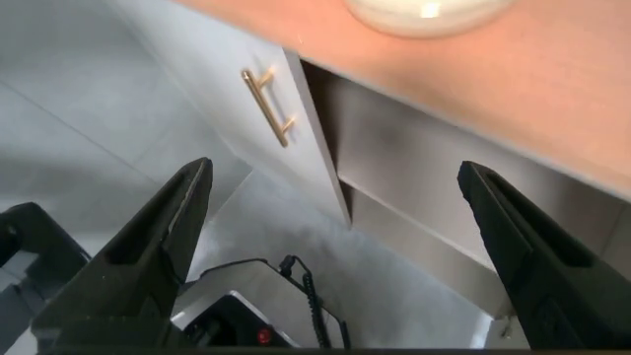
Prompt: In this image, which is closer: point column 447, row 67 or point column 229, row 242?
Response: Comparing point column 447, row 67 and point column 229, row 242, the smaller distance from the camera belongs to point column 447, row 67.

Prompt: Point column 114, row 74 is how far from the camera (meters)?
Response: Point column 114, row 74 has a depth from the camera of 0.597 metres.

Prompt: Can you tell how far point column 63, row 81 is from the camera (meters)?
Response: Point column 63, row 81 appears at a camera distance of 0.543 metres.

Prompt: I want to know how far point column 523, row 65 is from the camera. Measure in meters.
Response: By my estimate, point column 523, row 65 is 0.244 metres from the camera.

Prompt: What is the true 3D distance from point column 132, row 33 to point column 292, row 153 (meters)?
Response: As the crow flies, point column 132, row 33 to point column 292, row 153 is 0.363 metres.

Prompt: How far into the scene is point column 292, row 153, counting from the camera (meters)?
Response: The range from the camera to point column 292, row 153 is 0.653 metres.

Prompt: how far apart point column 63, row 81 and point column 447, row 67
Measure in meters.
Response: The straight-line distance between point column 63, row 81 and point column 447, row 67 is 0.608 metres.

Prompt: What is the distance between the camera and point column 132, row 33 (meters)?
Response: In camera coordinates, point column 132, row 33 has a depth of 0.581 metres.

